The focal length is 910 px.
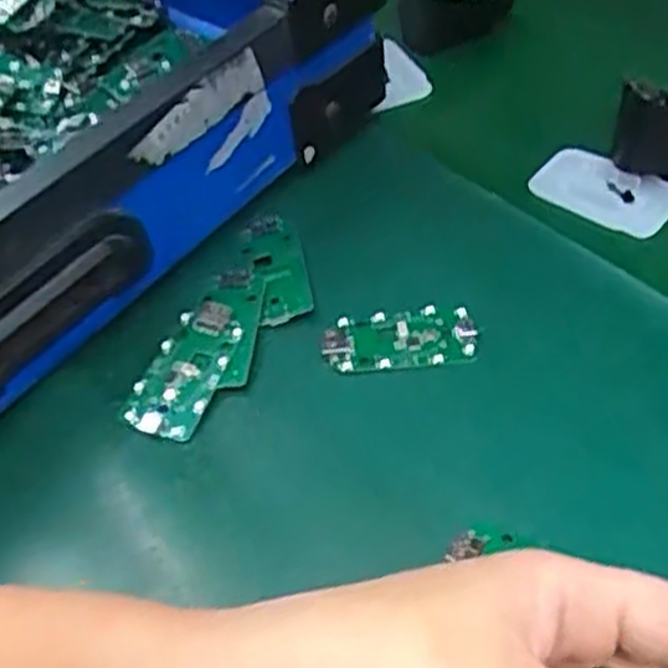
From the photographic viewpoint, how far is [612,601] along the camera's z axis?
0.195m

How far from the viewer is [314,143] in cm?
46.1

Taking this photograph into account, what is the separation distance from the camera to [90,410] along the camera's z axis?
37.0 centimetres

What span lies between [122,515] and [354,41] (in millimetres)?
252

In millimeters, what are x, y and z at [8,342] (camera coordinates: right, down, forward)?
(-124, 3, 356)

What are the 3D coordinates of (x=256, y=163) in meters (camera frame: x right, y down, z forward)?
(-0.036, -0.081, 0.437)

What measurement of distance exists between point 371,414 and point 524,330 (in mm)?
74

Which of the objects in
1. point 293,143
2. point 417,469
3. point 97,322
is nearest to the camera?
point 417,469

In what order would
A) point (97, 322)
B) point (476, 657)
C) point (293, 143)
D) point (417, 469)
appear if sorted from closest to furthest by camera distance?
point (476, 657) < point (417, 469) < point (97, 322) < point (293, 143)

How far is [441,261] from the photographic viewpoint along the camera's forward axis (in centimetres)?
40.9

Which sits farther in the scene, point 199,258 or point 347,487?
point 199,258

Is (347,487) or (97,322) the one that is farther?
(97,322)

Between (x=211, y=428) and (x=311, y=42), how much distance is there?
0.188m

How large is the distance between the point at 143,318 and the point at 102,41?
0.694ft

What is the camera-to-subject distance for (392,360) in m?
0.375

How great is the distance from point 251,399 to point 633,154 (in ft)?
0.736

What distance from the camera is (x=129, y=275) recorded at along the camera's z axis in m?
0.392

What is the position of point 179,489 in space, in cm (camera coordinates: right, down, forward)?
(-6.0, 6.1, 35.9)

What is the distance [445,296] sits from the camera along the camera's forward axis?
15.61 inches

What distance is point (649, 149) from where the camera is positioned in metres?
0.437

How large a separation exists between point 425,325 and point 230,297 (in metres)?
0.086

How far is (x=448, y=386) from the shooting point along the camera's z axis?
0.366 metres
